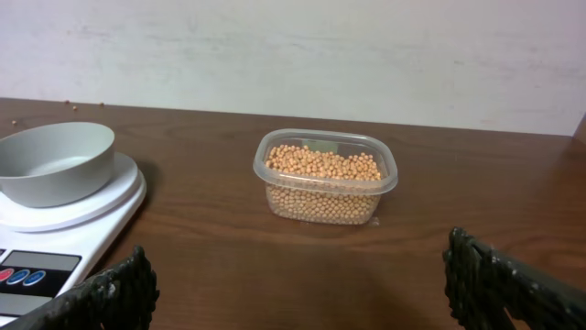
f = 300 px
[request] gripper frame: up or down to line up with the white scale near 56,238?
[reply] down
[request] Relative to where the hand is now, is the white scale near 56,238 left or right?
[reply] left
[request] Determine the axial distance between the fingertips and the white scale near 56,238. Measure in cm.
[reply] 15.4
